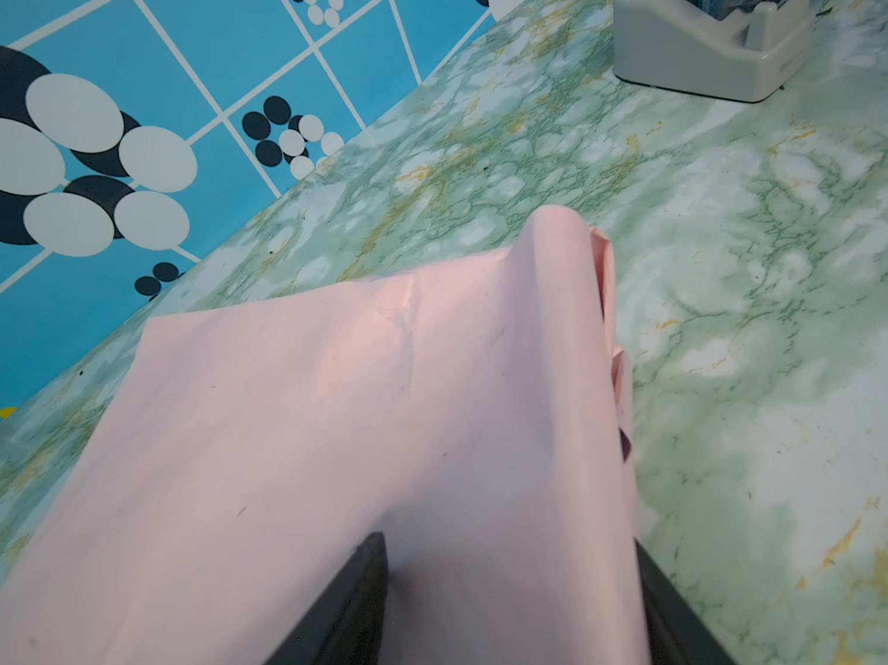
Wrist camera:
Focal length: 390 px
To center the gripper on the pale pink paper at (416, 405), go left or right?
That's left.
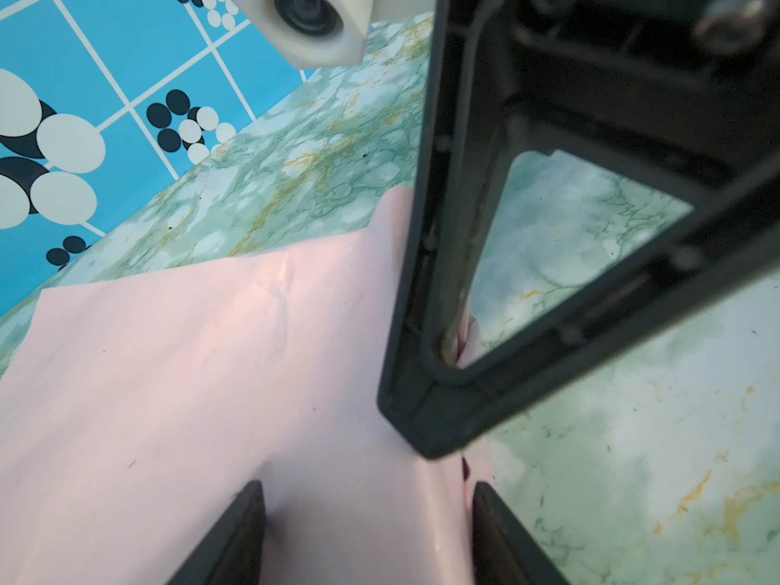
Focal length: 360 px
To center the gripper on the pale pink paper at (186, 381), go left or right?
That's left.
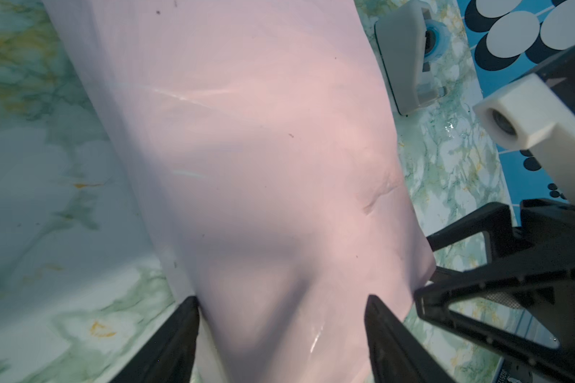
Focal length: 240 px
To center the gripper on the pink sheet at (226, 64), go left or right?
That's left.
